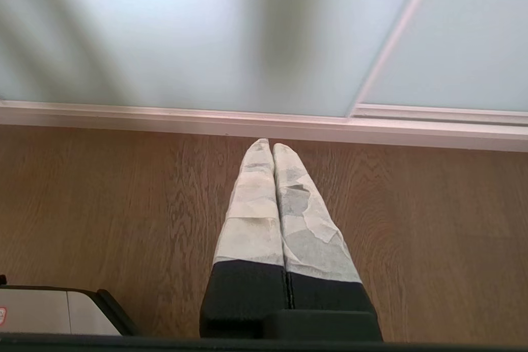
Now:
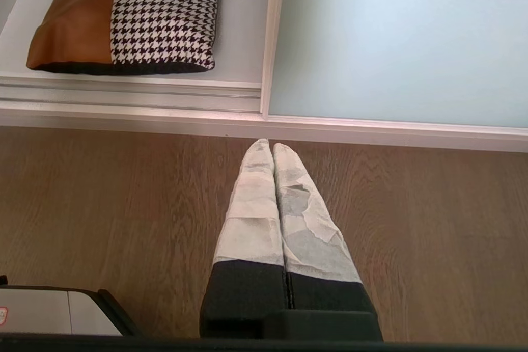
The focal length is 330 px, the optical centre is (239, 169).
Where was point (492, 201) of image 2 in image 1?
[492, 201]
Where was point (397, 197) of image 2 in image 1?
[397, 197]
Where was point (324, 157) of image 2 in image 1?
[324, 156]
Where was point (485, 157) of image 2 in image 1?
[486, 157]
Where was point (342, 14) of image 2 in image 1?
[343, 12]
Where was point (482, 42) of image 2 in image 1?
[483, 41]
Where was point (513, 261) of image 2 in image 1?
[513, 260]
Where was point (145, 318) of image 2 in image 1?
[145, 317]
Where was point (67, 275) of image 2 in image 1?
[67, 274]
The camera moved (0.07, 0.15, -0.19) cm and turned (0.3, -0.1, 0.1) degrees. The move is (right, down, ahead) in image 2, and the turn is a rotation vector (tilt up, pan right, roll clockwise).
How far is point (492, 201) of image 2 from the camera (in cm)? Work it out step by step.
Same point in image 1: (492, 201)
Lens distortion: small
With the camera's turn undone = (492, 201) rotated by (-0.3, 0.1, -0.1) degrees = (493, 202)
Parallax in x = 493 − 492 = 1 px, too small to triangulate
Depth ≈ 76.2 cm
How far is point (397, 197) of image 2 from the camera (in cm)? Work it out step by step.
Same point in image 1: (397, 197)
Lens distortion: small
With the camera's turn undone = (397, 197) rotated by (-0.3, 0.1, -0.1) degrees = (398, 198)
Parallax in x = 398 − 397 = 1 px, too small to triangulate
Depth ≈ 76.1 cm
